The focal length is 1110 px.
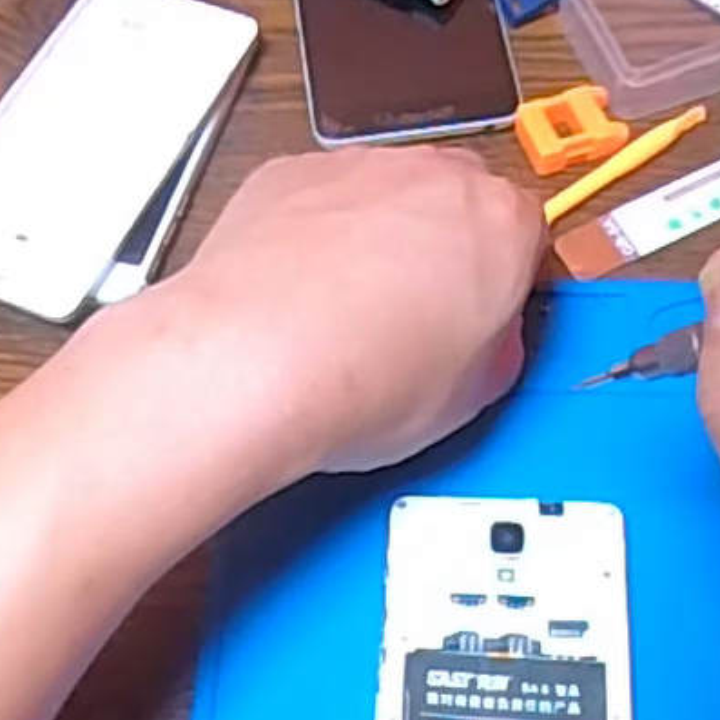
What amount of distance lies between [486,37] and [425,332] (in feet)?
0.651

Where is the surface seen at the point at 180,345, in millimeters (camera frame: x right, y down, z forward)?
(-39, -3, 242)

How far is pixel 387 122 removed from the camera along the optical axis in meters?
0.406

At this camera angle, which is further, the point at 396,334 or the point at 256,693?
the point at 256,693

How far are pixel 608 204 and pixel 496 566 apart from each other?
0.473 ft

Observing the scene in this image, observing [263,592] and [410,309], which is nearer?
[410,309]

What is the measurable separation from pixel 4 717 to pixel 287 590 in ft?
0.388

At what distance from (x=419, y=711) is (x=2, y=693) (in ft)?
0.409

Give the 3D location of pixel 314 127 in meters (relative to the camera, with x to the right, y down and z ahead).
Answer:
(-0.016, -0.084, 0.408)

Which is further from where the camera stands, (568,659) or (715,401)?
(568,659)

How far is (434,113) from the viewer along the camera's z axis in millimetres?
409

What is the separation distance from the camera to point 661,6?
0.436 meters

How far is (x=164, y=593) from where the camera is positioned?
0.351 m

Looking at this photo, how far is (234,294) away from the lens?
0.836 ft

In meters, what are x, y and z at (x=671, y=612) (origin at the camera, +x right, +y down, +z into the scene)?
(0.090, 0.073, 0.314)

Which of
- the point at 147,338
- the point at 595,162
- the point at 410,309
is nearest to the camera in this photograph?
the point at 147,338

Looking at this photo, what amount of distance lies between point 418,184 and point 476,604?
0.119 metres

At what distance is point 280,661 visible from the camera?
317 mm

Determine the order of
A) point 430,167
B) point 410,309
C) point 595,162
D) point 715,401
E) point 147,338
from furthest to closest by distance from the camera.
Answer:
point 595,162 > point 430,167 > point 410,309 > point 147,338 > point 715,401

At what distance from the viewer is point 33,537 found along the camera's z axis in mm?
221

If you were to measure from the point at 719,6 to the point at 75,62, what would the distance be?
244 millimetres

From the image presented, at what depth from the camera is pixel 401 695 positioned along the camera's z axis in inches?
11.90

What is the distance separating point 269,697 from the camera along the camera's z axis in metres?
0.312
